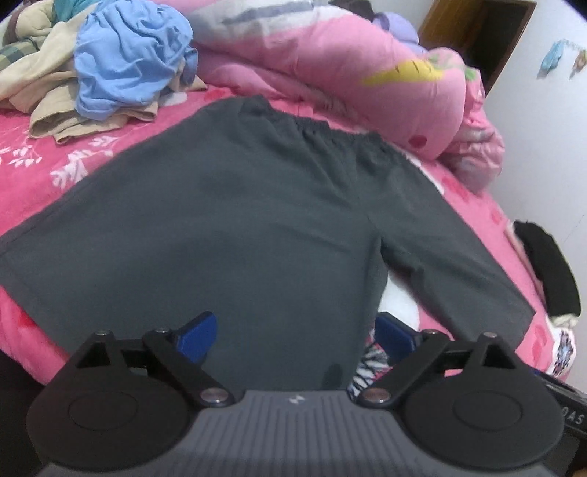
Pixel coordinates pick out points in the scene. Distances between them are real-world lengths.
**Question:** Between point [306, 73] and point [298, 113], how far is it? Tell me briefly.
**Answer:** Point [298, 113] and point [306, 73] are 95 millimetres apart.

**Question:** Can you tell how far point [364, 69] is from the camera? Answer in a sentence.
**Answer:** Seen from the camera, point [364, 69] lies at a depth of 465 millimetres.

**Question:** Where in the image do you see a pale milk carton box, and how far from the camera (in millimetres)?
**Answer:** I don't see a pale milk carton box.

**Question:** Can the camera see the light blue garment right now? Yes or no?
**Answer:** Yes

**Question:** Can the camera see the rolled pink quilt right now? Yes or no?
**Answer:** Yes

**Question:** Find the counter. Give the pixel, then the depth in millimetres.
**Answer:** I don't see any counter in this image.

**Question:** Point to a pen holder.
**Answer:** I don't see any pen holder in this image.

